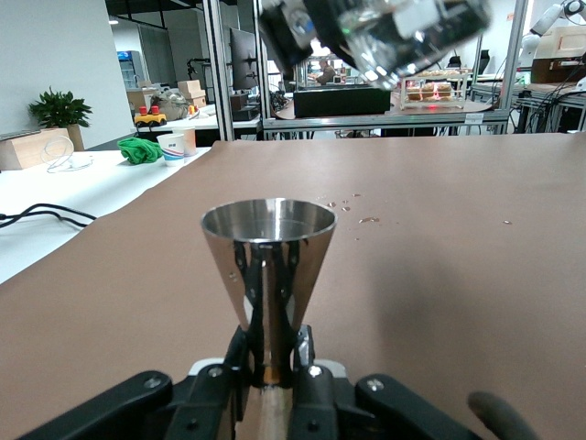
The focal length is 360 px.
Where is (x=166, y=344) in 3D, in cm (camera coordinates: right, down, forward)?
(-12.1, 11.2, 32.8)

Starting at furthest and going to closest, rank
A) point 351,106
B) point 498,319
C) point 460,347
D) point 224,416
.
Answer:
point 351,106 → point 498,319 → point 460,347 → point 224,416

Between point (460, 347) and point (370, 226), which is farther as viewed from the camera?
point (370, 226)

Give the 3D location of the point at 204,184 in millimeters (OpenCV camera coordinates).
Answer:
(-205, -88, 800)

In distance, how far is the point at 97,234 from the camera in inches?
22.69

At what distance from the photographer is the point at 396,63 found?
0.288 m

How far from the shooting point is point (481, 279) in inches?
15.69

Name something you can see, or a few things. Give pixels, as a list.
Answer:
- beaker (394,38)

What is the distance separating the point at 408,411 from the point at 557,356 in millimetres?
273

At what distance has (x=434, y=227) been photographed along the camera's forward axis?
0.531 meters

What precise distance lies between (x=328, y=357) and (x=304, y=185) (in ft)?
1.607

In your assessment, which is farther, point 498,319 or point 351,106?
point 351,106

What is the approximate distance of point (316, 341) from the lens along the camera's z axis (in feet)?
1.058

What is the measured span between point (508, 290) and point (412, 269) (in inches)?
3.99

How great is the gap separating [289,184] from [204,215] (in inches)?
25.73

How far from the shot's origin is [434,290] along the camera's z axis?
1.263ft

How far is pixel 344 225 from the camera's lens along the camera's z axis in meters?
0.556

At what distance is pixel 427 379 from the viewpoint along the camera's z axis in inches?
10.91
